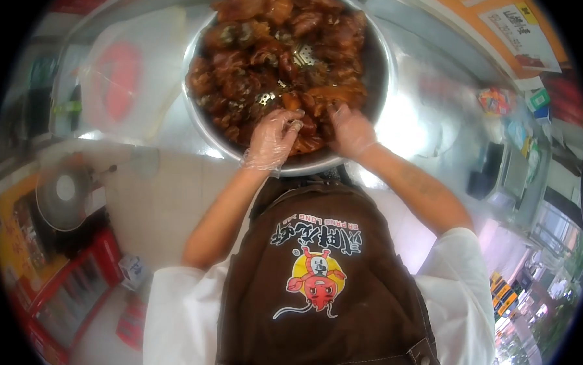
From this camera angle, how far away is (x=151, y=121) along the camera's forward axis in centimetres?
62.1

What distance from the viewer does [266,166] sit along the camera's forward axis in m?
0.378

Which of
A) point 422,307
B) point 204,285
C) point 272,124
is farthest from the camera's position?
point 272,124

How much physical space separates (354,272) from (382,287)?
0.150 ft

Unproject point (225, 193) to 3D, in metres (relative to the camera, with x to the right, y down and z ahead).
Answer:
(-0.127, 0.021, 0.368)

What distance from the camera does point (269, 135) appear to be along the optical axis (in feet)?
1.216

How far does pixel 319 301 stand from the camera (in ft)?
0.659

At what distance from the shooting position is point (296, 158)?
59.3 centimetres

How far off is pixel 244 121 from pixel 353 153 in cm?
30.9

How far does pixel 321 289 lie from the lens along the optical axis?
0.217 meters

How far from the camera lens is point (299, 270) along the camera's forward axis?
23.2 cm

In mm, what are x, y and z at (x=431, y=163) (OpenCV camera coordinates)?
(548, -80, 634)

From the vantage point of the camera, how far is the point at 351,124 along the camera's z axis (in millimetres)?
416

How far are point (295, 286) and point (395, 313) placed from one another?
0.123 meters

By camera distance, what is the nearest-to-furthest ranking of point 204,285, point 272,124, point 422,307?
point 422,307 → point 204,285 → point 272,124

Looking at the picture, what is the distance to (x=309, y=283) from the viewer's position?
22.1 centimetres

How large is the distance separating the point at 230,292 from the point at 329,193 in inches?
9.47

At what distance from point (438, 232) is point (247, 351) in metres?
0.369

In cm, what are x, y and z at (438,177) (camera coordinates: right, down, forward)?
(58.8, -2.4, 63.5)

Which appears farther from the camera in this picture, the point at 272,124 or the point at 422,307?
the point at 272,124

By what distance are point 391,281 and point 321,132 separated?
1.422ft
